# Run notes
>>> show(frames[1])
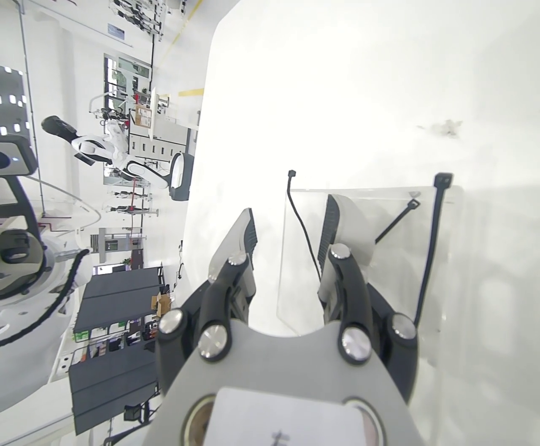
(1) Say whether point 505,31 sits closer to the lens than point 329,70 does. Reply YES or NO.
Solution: YES
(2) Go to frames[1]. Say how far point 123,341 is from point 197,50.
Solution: 525.3cm
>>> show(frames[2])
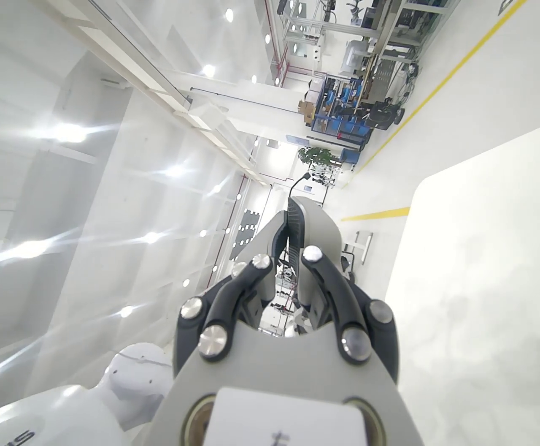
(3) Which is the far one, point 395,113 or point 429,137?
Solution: point 395,113
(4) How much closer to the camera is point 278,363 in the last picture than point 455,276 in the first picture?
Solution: 4.0cm
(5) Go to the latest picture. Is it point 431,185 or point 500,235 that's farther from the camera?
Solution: point 431,185
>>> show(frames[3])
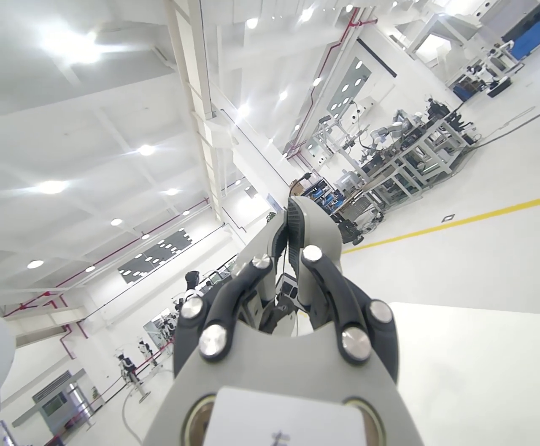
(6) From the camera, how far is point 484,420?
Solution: 28.1cm
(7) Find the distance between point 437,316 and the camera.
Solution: 48.7cm
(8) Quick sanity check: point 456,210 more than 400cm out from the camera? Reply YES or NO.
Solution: NO
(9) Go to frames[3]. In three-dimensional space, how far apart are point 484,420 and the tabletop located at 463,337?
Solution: 15.5cm
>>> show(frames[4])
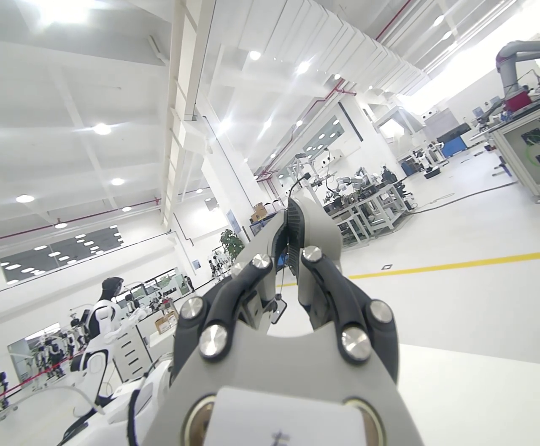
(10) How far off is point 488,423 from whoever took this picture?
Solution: 28.7cm
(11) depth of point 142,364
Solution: 260.3cm
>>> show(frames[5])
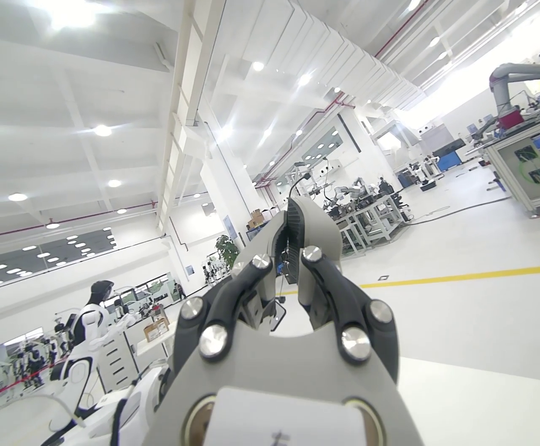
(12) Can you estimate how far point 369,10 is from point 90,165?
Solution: 734.9cm
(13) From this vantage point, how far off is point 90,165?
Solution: 457.0cm
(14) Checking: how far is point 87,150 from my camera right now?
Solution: 427.9cm
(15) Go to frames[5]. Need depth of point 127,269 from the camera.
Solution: 564.1cm
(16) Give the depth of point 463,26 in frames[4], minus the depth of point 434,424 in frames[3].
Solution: 460.5cm
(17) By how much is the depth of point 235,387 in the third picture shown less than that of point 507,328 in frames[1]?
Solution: 2.9cm
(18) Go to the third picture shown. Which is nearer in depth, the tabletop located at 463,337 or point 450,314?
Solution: the tabletop located at 463,337
